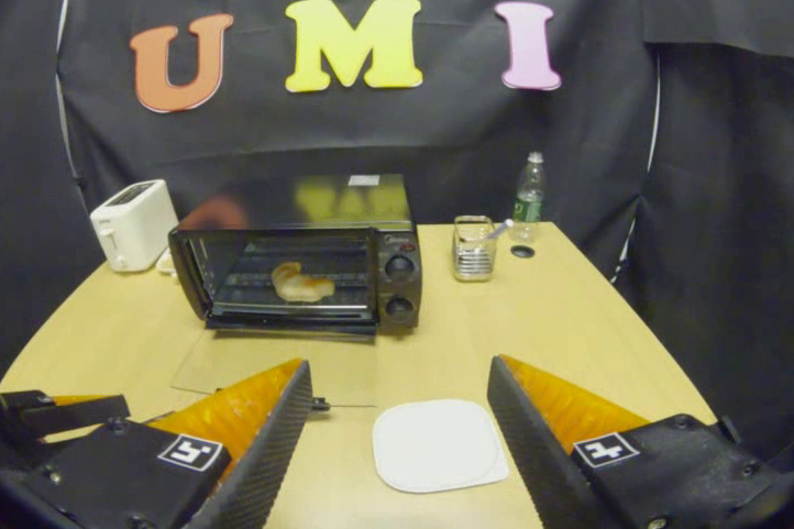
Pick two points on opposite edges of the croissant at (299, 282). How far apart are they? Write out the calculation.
True size ≈ 9.3 cm
Edge pixels: (273, 282), (332, 282)
Size in pixels = 332 - 273 = 59 px
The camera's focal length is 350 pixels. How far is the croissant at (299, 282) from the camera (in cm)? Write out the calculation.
Distance from the camera = focal length · true size / size in pixels = 350 · 9.3 / 59 = 55.2 cm
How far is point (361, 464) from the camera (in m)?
0.30
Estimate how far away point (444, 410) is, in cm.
36.8
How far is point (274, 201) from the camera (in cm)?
52.3
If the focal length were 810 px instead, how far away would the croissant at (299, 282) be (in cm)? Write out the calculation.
Distance from the camera = focal length · true size / size in pixels = 810 · 9.3 / 59 = 127.7 cm
